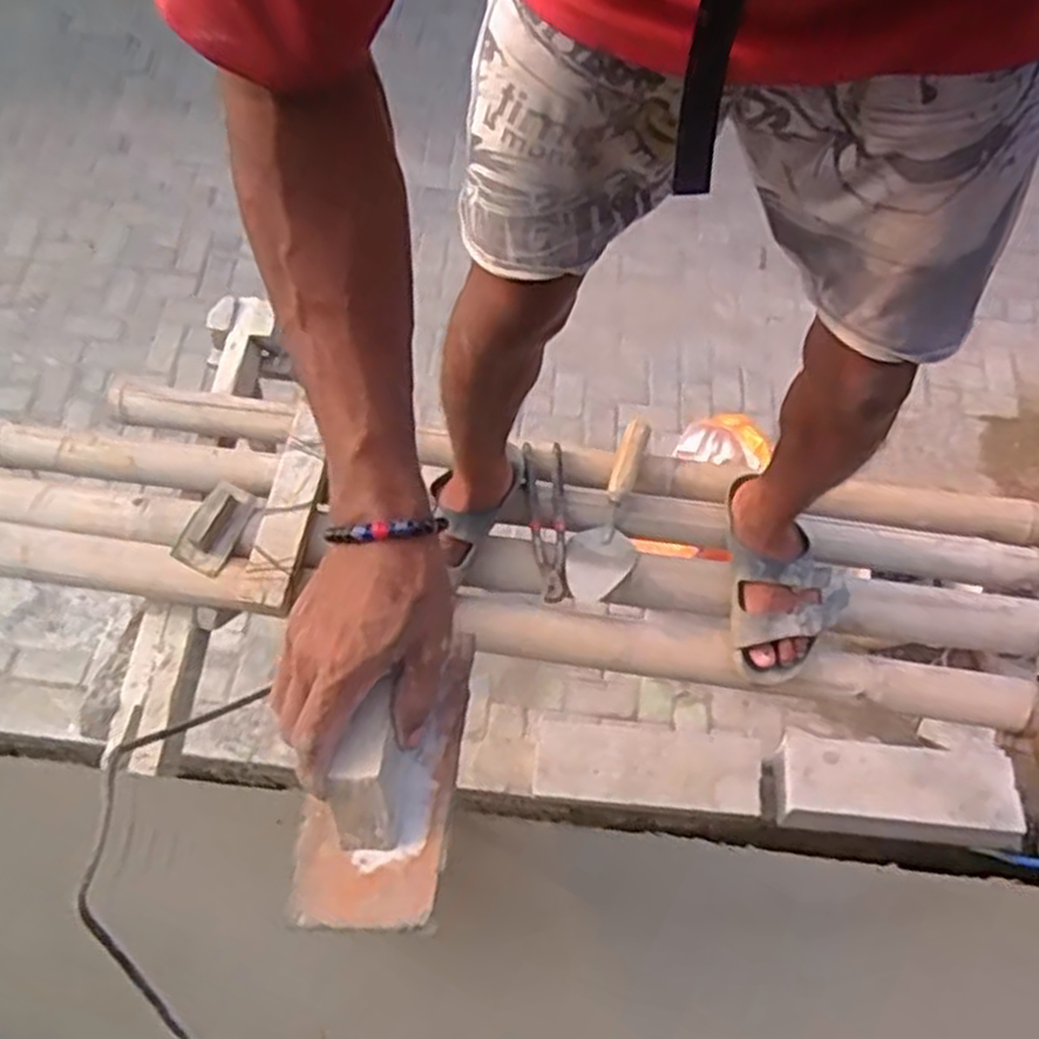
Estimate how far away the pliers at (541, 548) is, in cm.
116.3
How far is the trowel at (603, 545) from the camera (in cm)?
116.7
